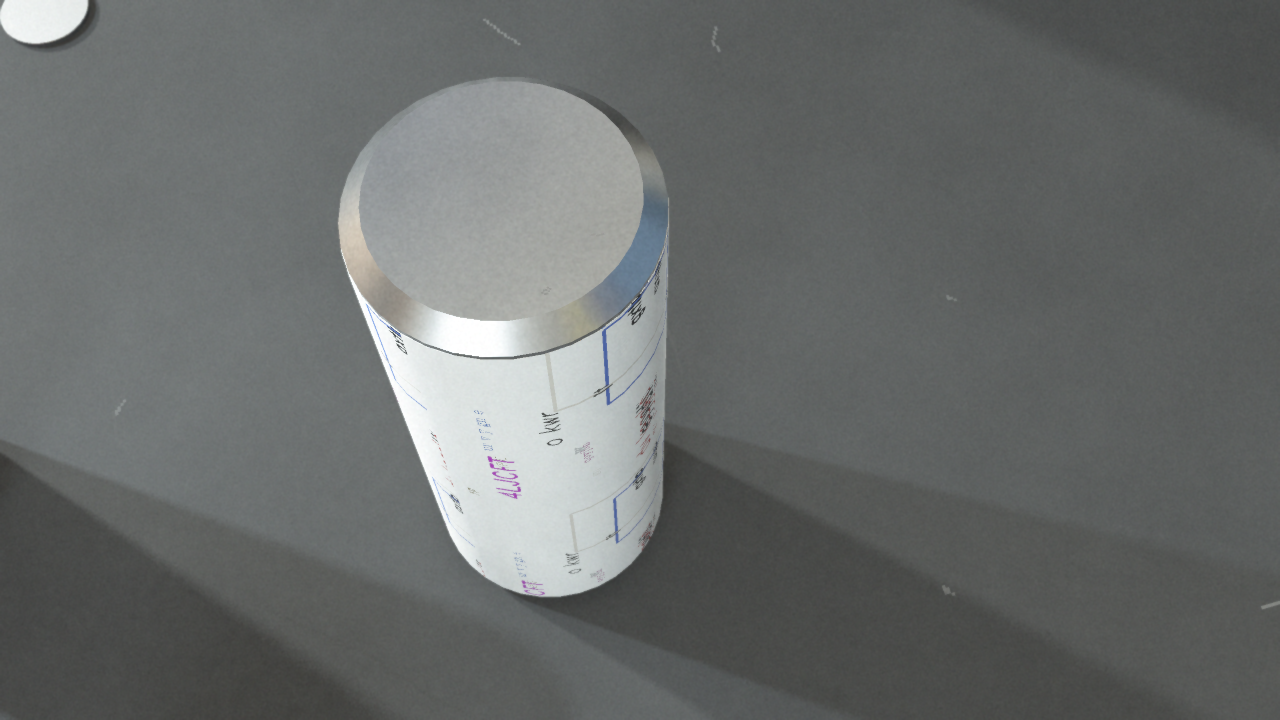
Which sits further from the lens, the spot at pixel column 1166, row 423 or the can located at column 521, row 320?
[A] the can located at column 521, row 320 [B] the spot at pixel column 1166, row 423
B
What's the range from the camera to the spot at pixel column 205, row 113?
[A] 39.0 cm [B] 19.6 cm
A
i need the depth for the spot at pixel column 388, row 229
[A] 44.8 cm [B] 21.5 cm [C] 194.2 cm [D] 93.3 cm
B
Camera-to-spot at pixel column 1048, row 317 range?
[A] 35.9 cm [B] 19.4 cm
A
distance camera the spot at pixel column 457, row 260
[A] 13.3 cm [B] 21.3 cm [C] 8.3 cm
B
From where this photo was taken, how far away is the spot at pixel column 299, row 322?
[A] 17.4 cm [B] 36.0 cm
B
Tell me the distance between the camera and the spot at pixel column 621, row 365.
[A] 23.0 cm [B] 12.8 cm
A
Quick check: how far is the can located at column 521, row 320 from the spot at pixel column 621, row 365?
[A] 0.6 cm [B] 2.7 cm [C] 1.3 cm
B
